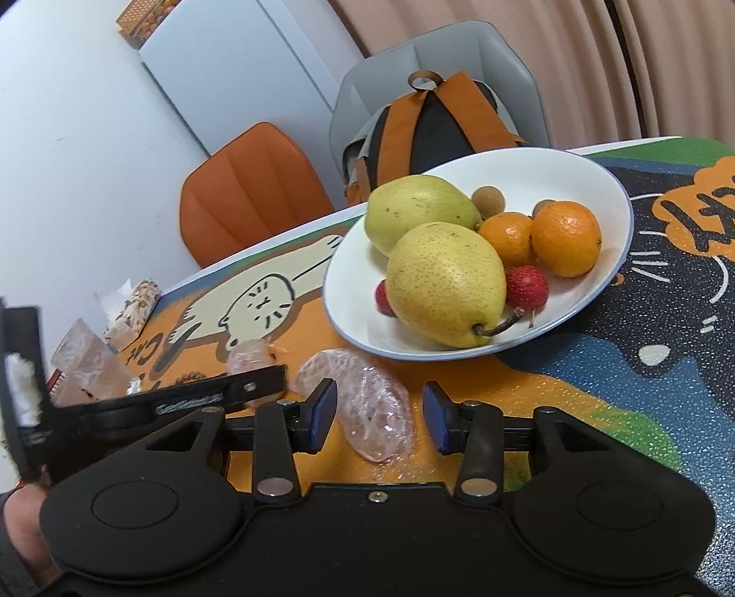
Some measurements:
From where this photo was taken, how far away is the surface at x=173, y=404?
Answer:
140 millimeters
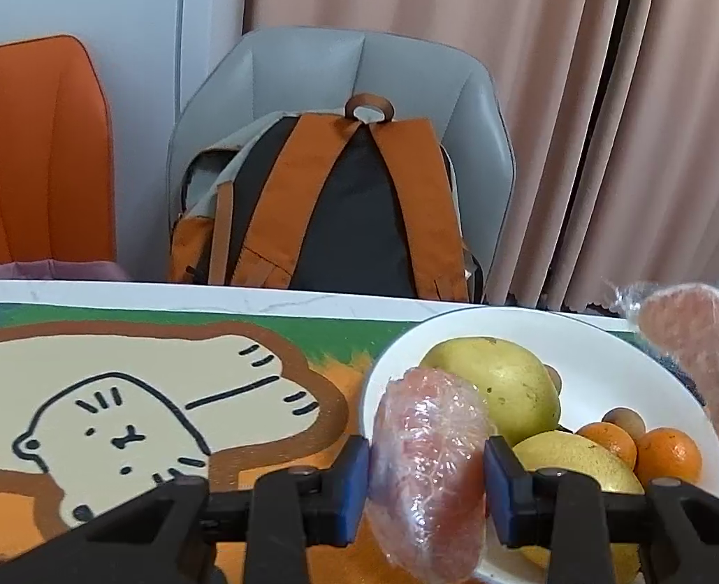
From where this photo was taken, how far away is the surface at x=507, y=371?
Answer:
236 millimeters
